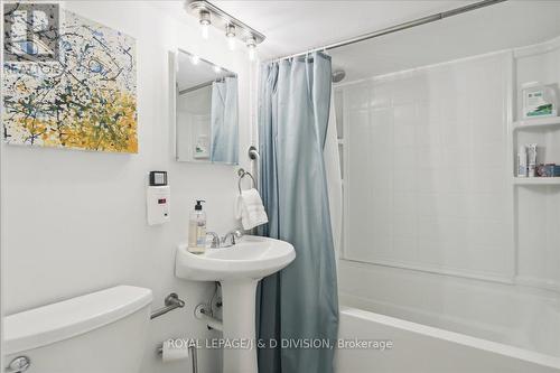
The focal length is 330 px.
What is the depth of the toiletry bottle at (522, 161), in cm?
220.1
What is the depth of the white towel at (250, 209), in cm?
200.0
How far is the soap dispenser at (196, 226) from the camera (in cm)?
164.5
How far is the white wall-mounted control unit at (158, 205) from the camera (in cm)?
154.3
